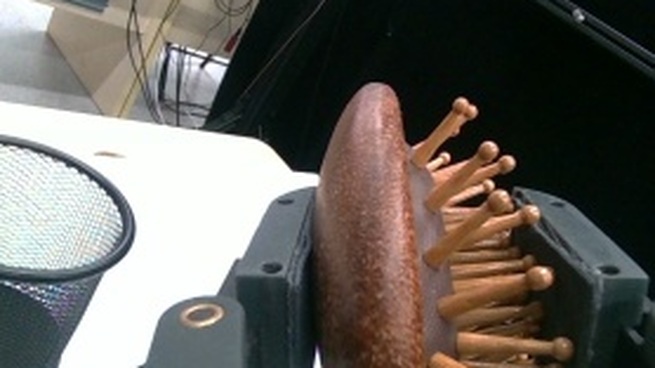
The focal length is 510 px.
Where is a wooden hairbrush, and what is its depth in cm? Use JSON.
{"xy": [392, 246], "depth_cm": 7.8}
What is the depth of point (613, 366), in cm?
8.3
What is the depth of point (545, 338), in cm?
9.3
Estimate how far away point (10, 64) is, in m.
1.554
